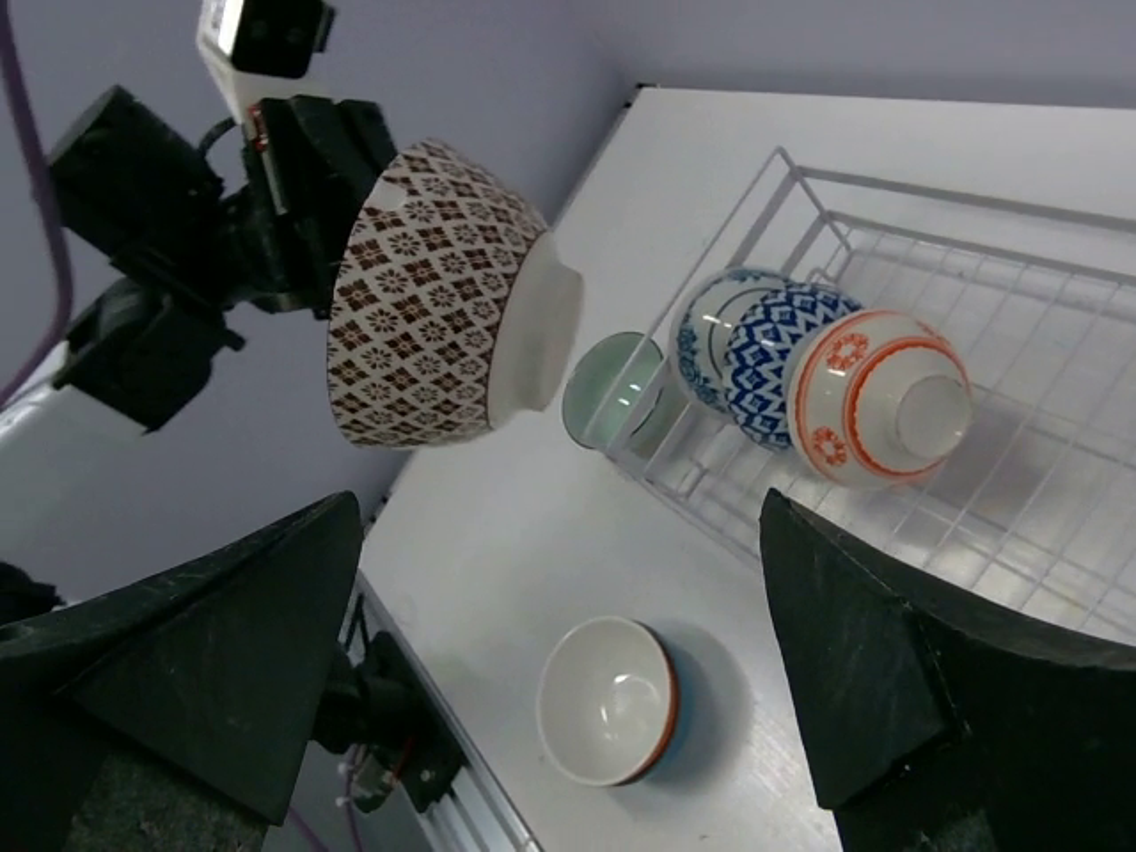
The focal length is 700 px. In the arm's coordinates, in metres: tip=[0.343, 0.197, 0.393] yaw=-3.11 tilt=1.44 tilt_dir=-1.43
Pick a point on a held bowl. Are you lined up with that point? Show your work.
Held bowl: pixel (444, 320)
Spot straight below the gripper: (985, 708)
Offset right in the image ≈ -0.049 m
Offset up in the image ≈ 0.076 m
Image right, in the arm's axes = (cos(yaw), sin(yaw)) = (cos(-3.11), sin(-3.11)) = (-1.000, -0.032)
Image up, in the arm's axes = (-sin(yaw), cos(yaw)) = (0.032, -1.000)
Move = offset right · image right + offset up · image up = -0.049 · (-1.000, -0.032) + 0.076 · (0.032, -1.000) = (0.051, -0.074) m
New position = tip + move = (0.343, 0.197) + (0.051, -0.074) = (0.394, 0.123) m
Distance to move = √(0.051² + (-0.074)²) = 0.090 m
Lined up (within 0.02 m)? 0.090 ≥ 0.02, so no
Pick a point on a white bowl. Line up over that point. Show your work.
White bowl: pixel (609, 702)
Spot straight below the gripper: (985, 708)
Offset right in the image ≈ -0.262 m
Offset up in the image ≈ 0.025 m
Image right, in the arm's axes = (cos(yaw), sin(yaw)) = (cos(-3.11), sin(-3.11)) = (-1.000, -0.032)
Image up, in the arm's axes = (-sin(yaw), cos(yaw)) = (0.032, -1.000)
Move = offset right · image right + offset up · image up = -0.262 · (-1.000, -0.032) + 0.025 · (0.032, -1.000) = (0.263, -0.017) m
New position = tip + move = (0.343, 0.197) + (0.263, -0.017) = (0.606, 0.180) m
Distance to move = √(0.263² + (-0.017)²) = 0.264 m
Lined up before moving (within 0.02 m)? 0.264 ≥ 0.02, so no
